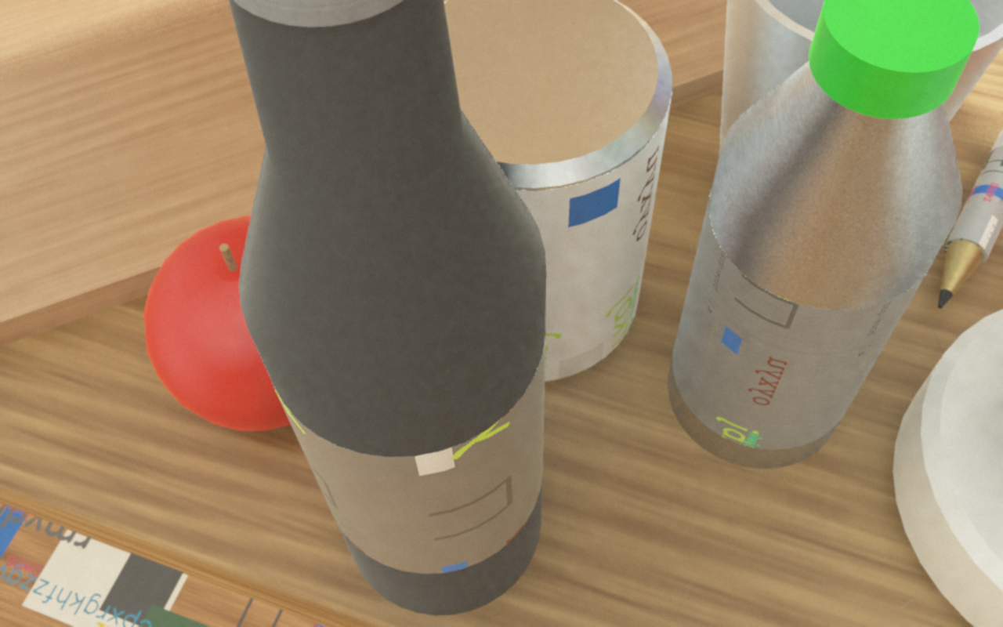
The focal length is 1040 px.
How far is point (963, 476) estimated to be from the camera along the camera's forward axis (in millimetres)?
286

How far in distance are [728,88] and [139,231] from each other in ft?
0.679

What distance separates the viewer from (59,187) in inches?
14.83

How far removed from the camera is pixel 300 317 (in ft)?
0.588

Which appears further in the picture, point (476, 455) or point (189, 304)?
point (189, 304)

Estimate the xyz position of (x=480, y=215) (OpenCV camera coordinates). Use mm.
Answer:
(-3, -17, 175)

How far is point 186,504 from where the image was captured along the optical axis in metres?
0.325

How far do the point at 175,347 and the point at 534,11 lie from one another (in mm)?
137

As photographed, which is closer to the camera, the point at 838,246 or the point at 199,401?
the point at 838,246

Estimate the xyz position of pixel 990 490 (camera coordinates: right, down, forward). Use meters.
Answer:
(0.134, 0.048, 0.284)

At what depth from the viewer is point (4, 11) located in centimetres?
42.6

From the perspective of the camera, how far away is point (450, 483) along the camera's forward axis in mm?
223

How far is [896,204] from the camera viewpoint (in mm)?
223

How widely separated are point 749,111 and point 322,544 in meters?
0.178

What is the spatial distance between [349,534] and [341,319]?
108mm

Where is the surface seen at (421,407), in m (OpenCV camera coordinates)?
(-0.015, 0.017, 0.190)

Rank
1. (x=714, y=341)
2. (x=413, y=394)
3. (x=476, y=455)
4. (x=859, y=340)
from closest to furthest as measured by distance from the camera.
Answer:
(x=413, y=394)
(x=476, y=455)
(x=859, y=340)
(x=714, y=341)

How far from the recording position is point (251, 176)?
1.237 feet

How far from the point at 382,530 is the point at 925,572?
16.7cm

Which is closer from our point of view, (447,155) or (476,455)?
(447,155)

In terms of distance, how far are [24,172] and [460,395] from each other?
261mm

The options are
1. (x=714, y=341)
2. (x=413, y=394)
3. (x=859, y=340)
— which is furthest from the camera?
(x=714, y=341)

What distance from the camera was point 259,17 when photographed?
5.24 inches
